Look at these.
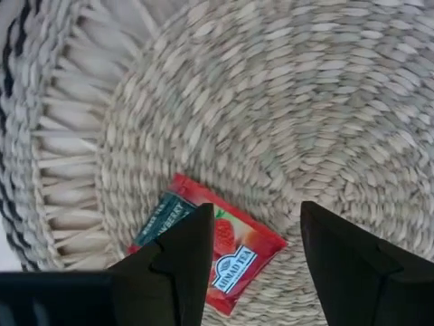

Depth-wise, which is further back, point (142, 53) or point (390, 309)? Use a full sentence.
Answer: Of point (142, 53) and point (390, 309), the more distant from the viewpoint is point (142, 53).
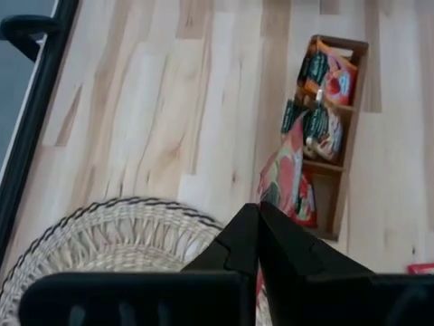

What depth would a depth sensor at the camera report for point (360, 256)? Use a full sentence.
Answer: Looking through the camera, point (360, 256) is about 0.332 m away.
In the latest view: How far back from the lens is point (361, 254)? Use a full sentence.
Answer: In camera coordinates, point (361, 254) has a depth of 0.332 m.
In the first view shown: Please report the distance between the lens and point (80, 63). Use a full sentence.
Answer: Seen from the camera, point (80, 63) lies at a depth of 0.152 m.
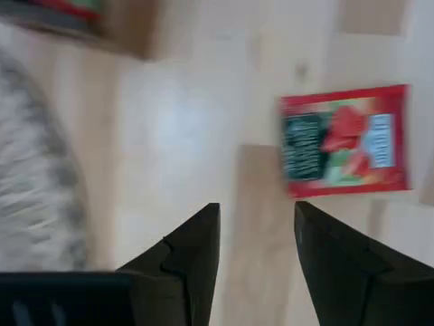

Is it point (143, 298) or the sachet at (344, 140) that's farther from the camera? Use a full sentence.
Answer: Comparing how far point (143, 298) and the sachet at (344, 140) are from the camera, the farther is the sachet at (344, 140).
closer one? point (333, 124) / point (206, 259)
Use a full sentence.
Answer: Of the two, point (333, 124) and point (206, 259), the one nearest the camera is point (206, 259).
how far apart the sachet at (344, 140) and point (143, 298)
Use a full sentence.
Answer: The 3D distance between the sachet at (344, 140) and point (143, 298) comes to 0.163 m.
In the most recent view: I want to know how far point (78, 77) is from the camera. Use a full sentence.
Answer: The depth of point (78, 77) is 0.208 m.
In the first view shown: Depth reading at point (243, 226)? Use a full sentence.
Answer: From the lens, point (243, 226) is about 0.168 m away.
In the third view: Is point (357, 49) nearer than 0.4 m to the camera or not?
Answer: yes
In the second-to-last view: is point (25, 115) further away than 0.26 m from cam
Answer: yes
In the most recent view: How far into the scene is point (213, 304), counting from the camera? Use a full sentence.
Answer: As far as I can tell, point (213, 304) is 0.212 m from the camera.
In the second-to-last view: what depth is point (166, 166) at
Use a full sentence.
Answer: The distance between the camera and point (166, 166) comes out to 0.399 m.
